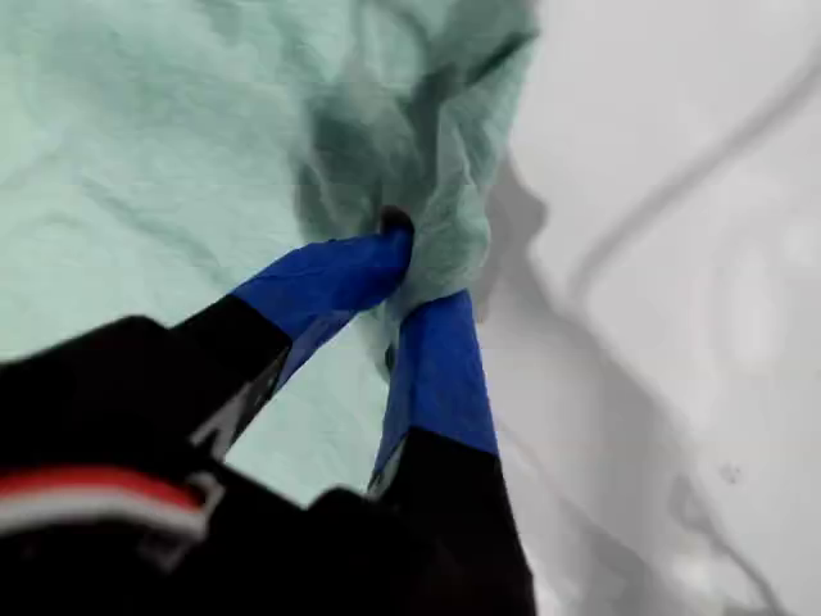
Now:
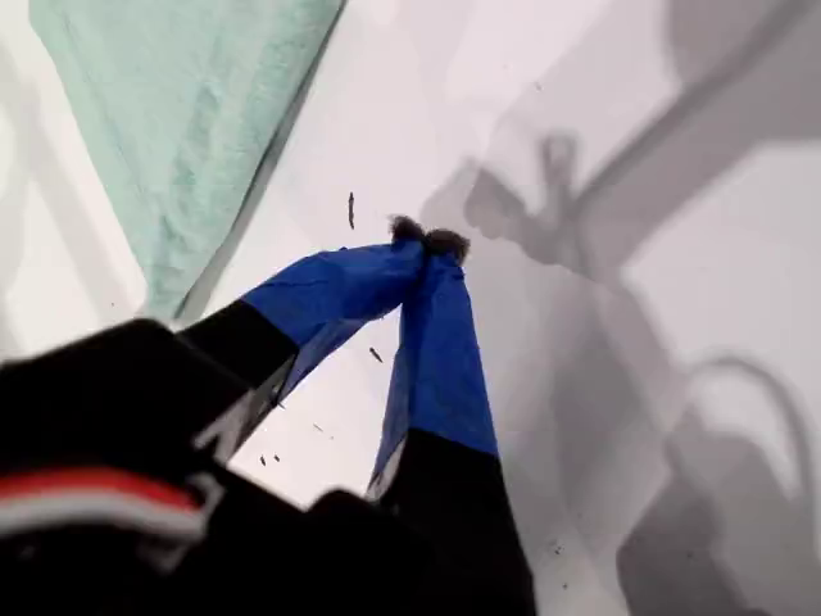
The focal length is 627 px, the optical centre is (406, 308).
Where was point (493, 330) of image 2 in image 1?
[552, 533]
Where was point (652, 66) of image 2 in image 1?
[582, 367]
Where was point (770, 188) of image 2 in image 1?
[678, 418]
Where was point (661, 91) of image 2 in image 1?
[593, 379]
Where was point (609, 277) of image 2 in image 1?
[612, 484]
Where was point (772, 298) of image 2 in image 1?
[709, 474]
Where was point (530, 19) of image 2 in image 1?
[498, 353]
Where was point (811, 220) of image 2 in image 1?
[708, 430]
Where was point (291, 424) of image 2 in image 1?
out of view
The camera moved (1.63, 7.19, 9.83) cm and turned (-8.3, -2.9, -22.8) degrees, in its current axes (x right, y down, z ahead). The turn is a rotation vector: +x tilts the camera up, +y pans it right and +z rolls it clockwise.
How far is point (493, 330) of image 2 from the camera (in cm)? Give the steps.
In image 1: (552, 533)
Lens distortion: small
Corrected for the turn = (552, 533) rotated by (8.3, 2.9, 22.8) degrees = (499, 482)
Shift in y = 482 - 330 = 152 px
Pixels from centre = 482 - 308 = 174 px
Depth = (focal length * move down - pixels from centre * move ahead) / shift = (627 * 7.19 - 174 * 9.83) / 152 = (4508.13 - 1710.42) / 152 = 2797.71 / 152 = 18.4 cm
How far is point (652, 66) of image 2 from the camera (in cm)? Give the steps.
In image 1: (582, 367)
Lens distortion: small
Corrected for the turn = (582, 367) rotated by (8.3, 2.9, 22.8) degrees = (595, 349)
Shift in y = 349 - 66 = 283 px
Pixels from centre = 349 - 308 = 41 px
Depth = (focal length * move down - pixels from centre * move ahead) / shift = (627 * 7.19 - 41 * 9.83) / 283 = (4508.13 - 403.03) / 283 = 4105.1 / 283 = 14.5 cm
